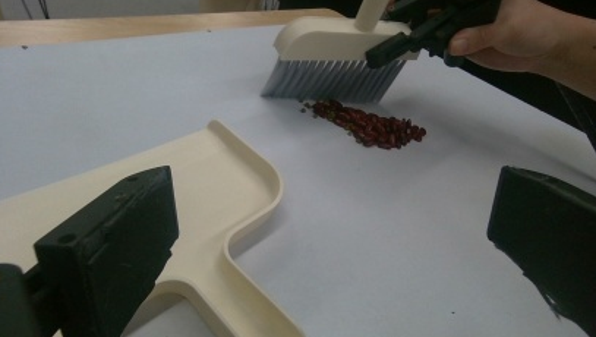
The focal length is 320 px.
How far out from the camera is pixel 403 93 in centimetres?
44.1

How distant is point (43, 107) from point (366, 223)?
10.37 inches

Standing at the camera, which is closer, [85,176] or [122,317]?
[122,317]

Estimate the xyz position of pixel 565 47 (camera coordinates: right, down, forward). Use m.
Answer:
(0.263, -0.118, 0.310)

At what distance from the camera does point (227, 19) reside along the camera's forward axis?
1.708ft

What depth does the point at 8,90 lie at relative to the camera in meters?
0.25

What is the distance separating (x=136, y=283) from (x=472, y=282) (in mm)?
235

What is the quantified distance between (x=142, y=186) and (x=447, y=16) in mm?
307

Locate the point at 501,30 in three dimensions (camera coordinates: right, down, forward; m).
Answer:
(0.191, -0.130, 0.297)

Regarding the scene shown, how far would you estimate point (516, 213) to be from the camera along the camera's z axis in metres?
0.09

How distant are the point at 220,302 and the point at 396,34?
273mm

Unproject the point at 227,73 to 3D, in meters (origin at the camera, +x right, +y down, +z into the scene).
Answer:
(-0.078, -0.105, 0.354)

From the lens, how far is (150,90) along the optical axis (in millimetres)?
295

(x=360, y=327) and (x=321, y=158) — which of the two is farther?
(x=321, y=158)

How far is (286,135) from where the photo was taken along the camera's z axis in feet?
0.98

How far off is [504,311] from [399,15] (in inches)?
10.71

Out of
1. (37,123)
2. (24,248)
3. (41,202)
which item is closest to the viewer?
(24,248)

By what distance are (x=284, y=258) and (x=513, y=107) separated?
19.36 inches

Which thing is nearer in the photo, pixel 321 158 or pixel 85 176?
pixel 85 176

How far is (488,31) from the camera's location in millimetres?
295

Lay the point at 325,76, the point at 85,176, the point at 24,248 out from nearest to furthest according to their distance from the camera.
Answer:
1. the point at 24,248
2. the point at 85,176
3. the point at 325,76

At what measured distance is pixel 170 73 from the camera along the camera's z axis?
323 millimetres

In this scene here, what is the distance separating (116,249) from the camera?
6.2 centimetres
